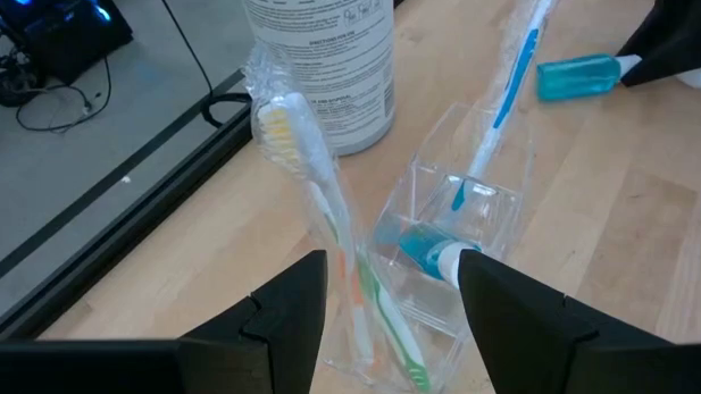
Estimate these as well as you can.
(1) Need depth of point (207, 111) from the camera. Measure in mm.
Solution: 1642 mm
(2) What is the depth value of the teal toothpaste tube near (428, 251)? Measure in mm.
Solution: 246 mm
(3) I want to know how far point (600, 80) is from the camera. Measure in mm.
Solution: 324 mm
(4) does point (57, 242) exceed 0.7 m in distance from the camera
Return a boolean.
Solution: True
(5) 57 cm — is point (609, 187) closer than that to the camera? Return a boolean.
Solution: True
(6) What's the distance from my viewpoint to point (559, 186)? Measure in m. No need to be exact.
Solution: 0.29 m
